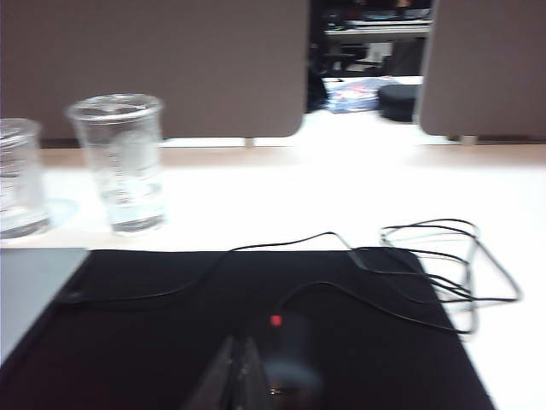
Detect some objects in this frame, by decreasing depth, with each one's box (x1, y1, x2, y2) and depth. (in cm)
clear plastic bag: [326, 77, 399, 114], 100.7 cm
black round object: [378, 85, 419, 121], 85.7 cm
gray flat panel: [2, 0, 308, 138], 65.9 cm
gray flat panel: [419, 0, 546, 136], 64.5 cm
clear plastic cup: [0, 118, 49, 239], 43.3 cm
clear plastic cup: [66, 94, 165, 234], 39.1 cm
black cable: [57, 219, 521, 334], 35.7 cm
gray flat panel: [0, 249, 89, 362], 34.9 cm
black mat: [0, 250, 492, 410], 28.9 cm

